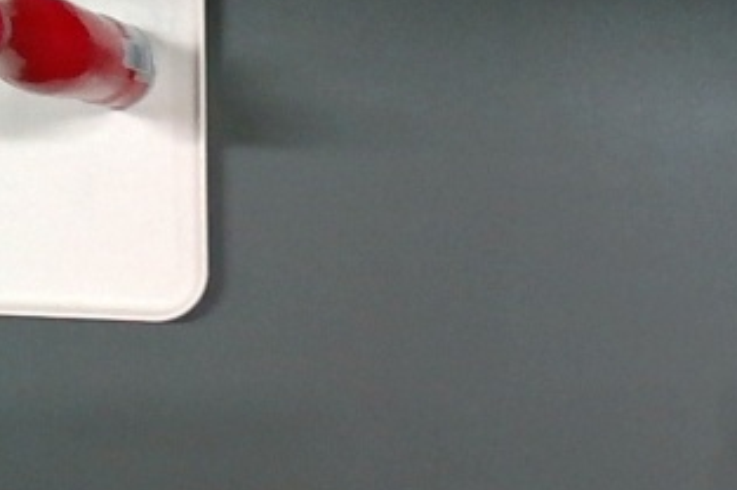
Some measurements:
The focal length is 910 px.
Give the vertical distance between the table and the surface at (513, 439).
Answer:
0.0 centimeters
